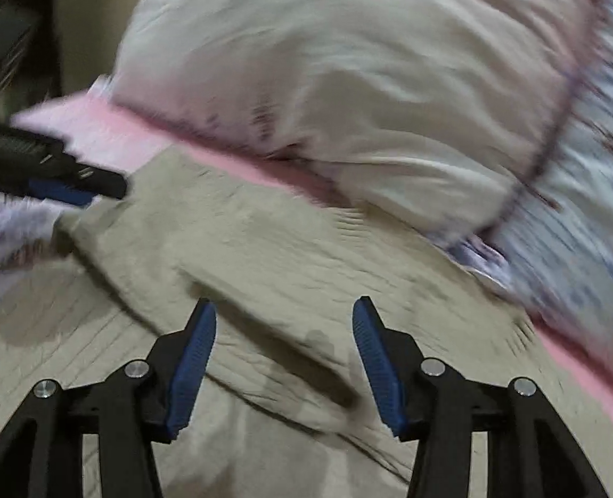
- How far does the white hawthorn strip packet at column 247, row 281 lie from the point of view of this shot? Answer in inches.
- not visible
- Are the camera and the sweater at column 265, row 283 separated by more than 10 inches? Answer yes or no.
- no
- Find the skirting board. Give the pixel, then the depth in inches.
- no skirting board in this image
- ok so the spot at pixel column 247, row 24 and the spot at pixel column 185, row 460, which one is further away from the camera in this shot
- the spot at pixel column 247, row 24
